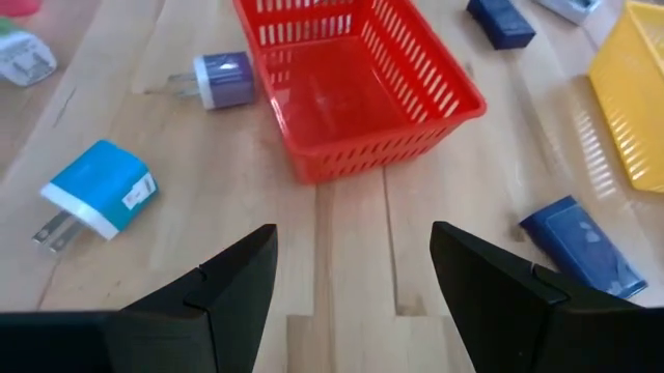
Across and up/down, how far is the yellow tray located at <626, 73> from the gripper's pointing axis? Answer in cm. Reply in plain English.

To line the gripper up with the yellow tray located at <626, 73> in its own frame, it should move 21.1 centimeters right and 4.5 centimeters up.

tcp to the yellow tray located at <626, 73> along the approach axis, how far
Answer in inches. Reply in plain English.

Moving straight along its axis, the tool tip reaches the level of the yellow tray located at <626, 73> after 6.7 inches.

